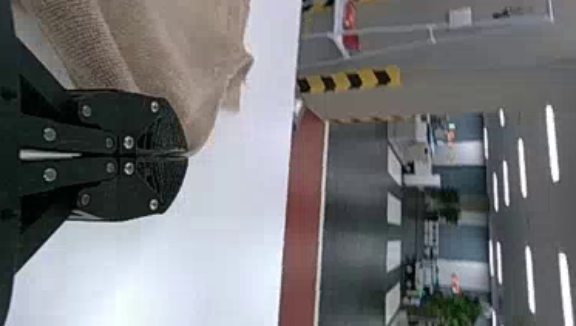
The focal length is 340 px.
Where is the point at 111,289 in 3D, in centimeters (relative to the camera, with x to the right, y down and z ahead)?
(-15.4, 11.1, 30.0)

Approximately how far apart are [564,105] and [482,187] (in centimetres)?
1235.1

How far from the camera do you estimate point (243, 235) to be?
0.484 m

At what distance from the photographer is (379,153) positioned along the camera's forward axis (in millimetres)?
5847

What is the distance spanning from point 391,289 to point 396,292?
515 mm

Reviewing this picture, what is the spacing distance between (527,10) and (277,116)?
6.644ft

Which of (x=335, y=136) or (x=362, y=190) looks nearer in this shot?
(x=335, y=136)

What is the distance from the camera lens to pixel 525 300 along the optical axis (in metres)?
7.402

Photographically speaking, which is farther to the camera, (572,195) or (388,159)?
(388,159)

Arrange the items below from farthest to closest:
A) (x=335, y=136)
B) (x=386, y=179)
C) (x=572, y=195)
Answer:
(x=386, y=179) → (x=572, y=195) → (x=335, y=136)

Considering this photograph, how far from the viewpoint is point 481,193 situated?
13.120 metres

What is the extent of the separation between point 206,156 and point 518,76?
220.3cm

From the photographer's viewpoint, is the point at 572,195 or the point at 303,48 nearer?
the point at 303,48

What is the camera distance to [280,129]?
1.920 ft

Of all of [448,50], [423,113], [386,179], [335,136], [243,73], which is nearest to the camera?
[243,73]

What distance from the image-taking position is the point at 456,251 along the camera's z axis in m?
13.208

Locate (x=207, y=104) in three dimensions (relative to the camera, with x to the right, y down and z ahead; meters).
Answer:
(-0.090, -0.066, 0.377)

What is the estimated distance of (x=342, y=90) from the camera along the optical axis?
91.43 inches

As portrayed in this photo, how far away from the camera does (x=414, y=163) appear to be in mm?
8891

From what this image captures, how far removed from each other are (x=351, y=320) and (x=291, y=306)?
1.766 m

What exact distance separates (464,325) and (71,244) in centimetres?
935.3

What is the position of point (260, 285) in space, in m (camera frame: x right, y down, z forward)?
(-0.042, 0.188, 0.523)

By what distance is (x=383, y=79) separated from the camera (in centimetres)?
216.2
